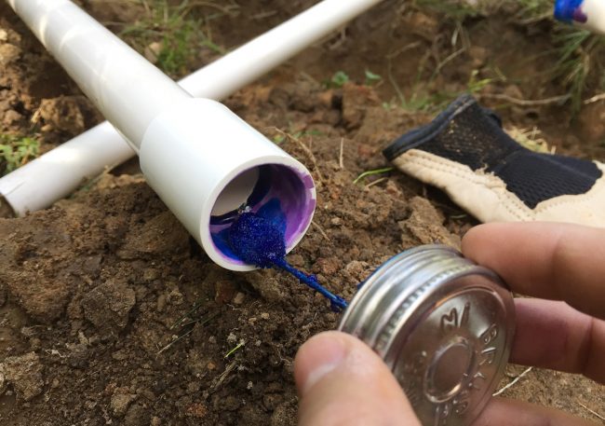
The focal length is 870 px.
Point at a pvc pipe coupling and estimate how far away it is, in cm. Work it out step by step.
Position in the image: (222, 174)
Edges: (148, 128), (308, 226)
Span in the image = sqrt((308 - 148)**2 + (226 - 128)**2) = 188 px
True span ~ 6.3 cm
Distance from the camera = focal length * true span / span in the image = 870 * 6.3 / 188 = 29.2 cm
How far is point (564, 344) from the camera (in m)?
0.307
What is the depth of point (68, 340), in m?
0.312
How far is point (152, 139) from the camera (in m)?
0.296
